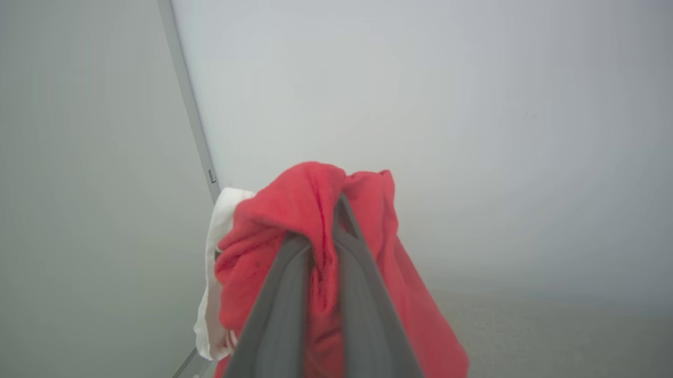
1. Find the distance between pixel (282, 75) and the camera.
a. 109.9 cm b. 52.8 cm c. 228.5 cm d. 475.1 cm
b
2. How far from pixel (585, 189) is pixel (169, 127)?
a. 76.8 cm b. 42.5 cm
a
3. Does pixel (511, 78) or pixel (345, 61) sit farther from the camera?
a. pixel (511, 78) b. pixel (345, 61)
b
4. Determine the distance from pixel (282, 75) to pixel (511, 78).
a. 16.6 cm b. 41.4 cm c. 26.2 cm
b
